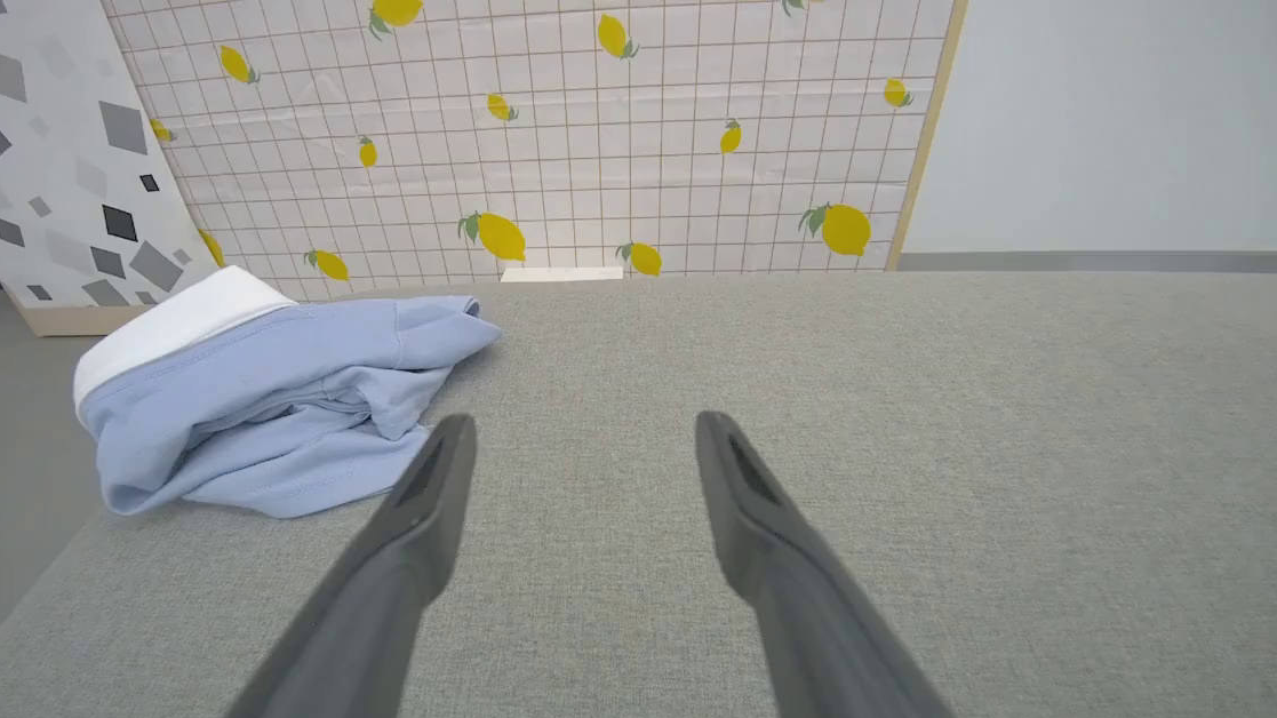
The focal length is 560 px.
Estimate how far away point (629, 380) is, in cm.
35.6
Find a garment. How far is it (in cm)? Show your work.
Location: (257, 421)
Endpoints: (74, 388), (432, 396)
Size in the image = √((432 - 74)² + (396 - 388)²) = 358 px
Real size ≈ 19.2 cm
Depth = focal length × real size / size in the image = 560 × 19.2 / 358 = 30.0 cm
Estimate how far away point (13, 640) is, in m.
0.26
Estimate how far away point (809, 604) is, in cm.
7.0
